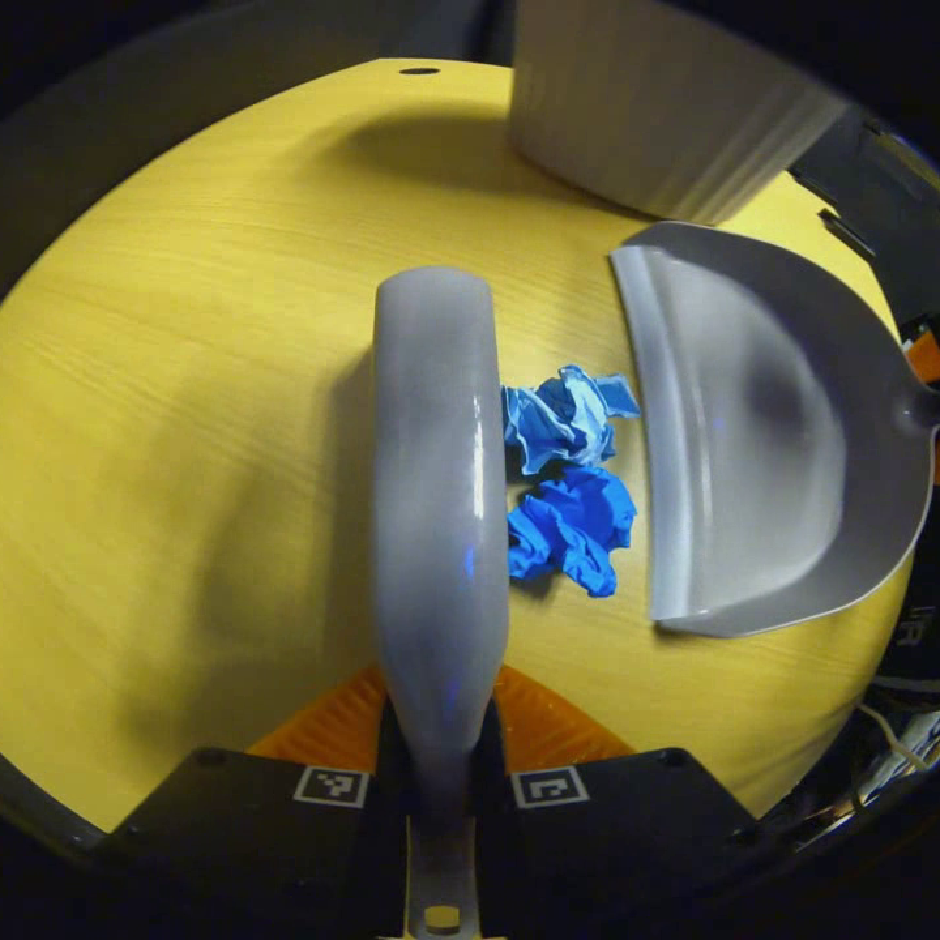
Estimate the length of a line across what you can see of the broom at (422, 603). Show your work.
Actual span ≈ 3.5 cm
Edges: (372, 603), (508, 603)
Span in the image = 508 − 372 = 136 px
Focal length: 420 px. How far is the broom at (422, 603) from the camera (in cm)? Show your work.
Depth = focal length × actual span / span in the image = 420 × 3.5 / 136 = 10.8 cm
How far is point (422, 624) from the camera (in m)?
0.10
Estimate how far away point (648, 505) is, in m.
0.16
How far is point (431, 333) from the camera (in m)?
0.11
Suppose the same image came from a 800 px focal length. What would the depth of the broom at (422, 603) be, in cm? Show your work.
Depth = focal length × actual span / span in the image = 800 × 3.5 / 136 = 20.6 cm
